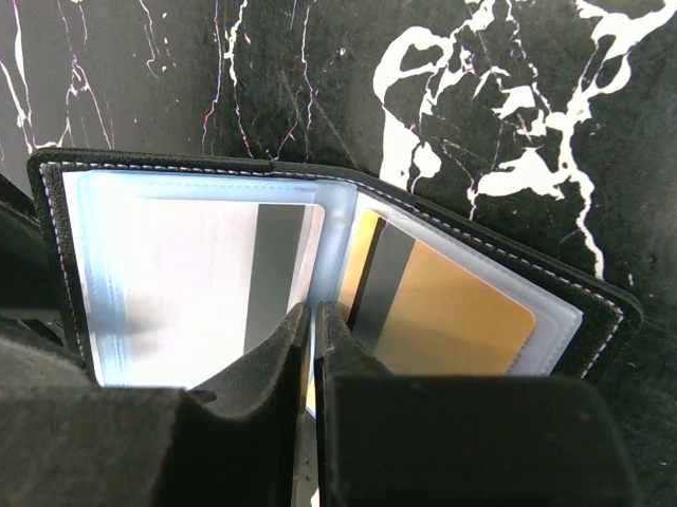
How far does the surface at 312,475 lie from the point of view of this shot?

Around 0.199 m.

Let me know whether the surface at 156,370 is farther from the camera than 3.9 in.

yes

